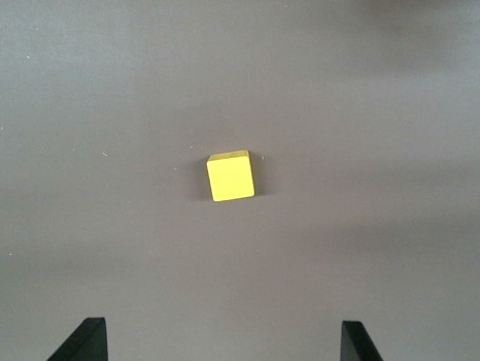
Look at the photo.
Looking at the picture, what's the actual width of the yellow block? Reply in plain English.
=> Approximately 4.9 cm.
